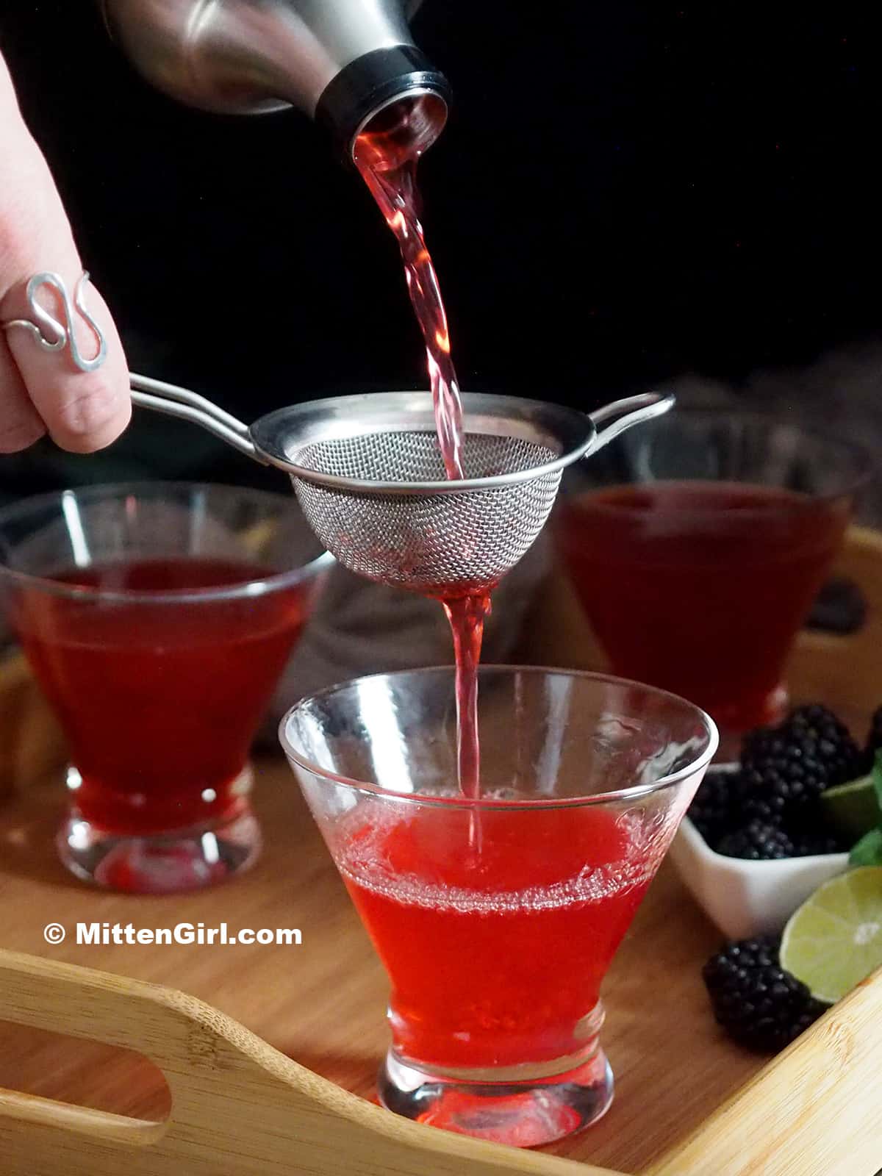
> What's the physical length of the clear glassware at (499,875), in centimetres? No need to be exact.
10cm
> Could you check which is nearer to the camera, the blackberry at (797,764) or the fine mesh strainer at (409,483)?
the fine mesh strainer
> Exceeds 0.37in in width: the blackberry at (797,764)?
yes
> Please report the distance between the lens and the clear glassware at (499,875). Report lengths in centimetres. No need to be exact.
51cm
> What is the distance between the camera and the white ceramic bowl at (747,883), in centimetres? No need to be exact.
56cm
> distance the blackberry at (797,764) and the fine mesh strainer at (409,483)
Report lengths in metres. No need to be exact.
0.14m
